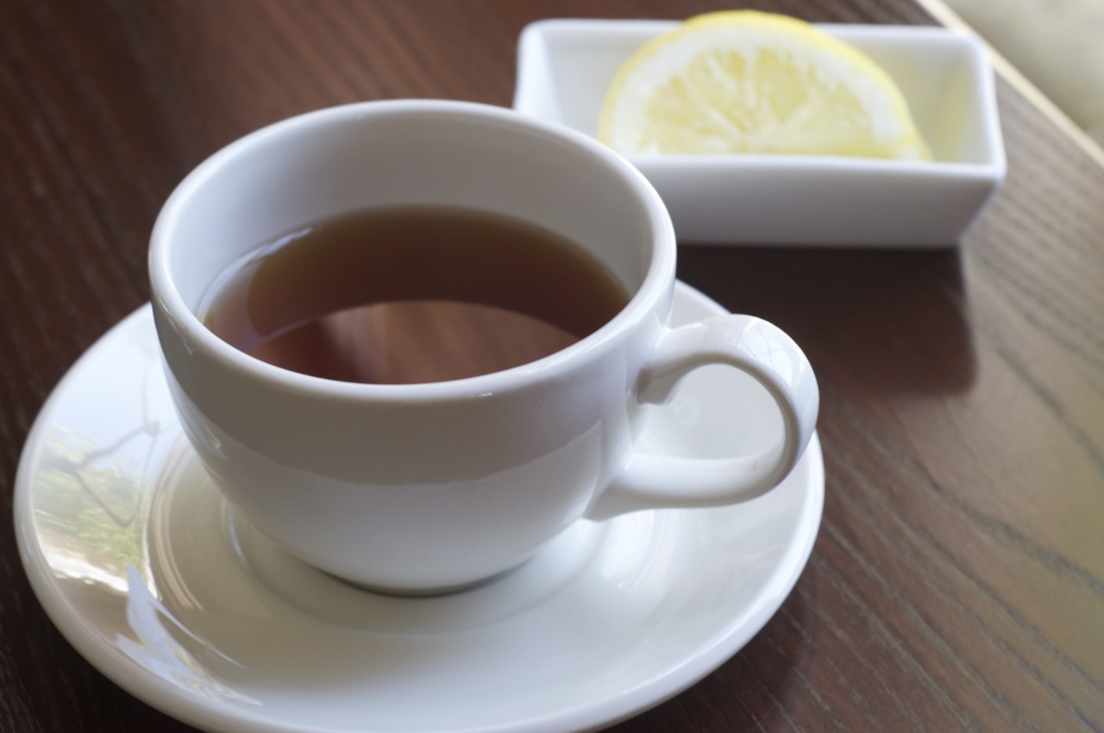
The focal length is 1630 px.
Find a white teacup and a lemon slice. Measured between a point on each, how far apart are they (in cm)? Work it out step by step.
White teacup: pixel (460, 432), depth ≈ 24.2 cm
Lemon slice: pixel (754, 93), depth ≈ 36.1 cm
Offset across the image ≈ 9.2 cm
Depth offset = 36.1 − 24.2 = 11.9 cm
Straight-line distance = √(offset across the image² + depth offset²) = √(9.2² + 11.9²) = 15.0 cm
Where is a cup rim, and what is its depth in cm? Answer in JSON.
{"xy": [413, 391], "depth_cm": 23.9}
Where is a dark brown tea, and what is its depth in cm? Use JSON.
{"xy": [413, 296], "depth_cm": 31.1}
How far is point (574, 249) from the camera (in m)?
0.299
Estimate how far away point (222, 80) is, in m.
0.390
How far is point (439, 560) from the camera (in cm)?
25.8
